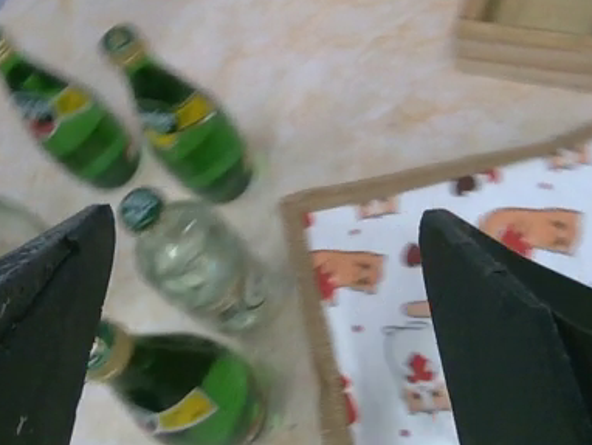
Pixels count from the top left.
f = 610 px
Question: how much to nudge the hand left or right for the beverage @ (68, 121)
(in millimeters)
Answer: left: 168 mm

Question: How far must you still advance to be level with the beverage @ (68, 121) (millimeters)?
Answer: 247 mm

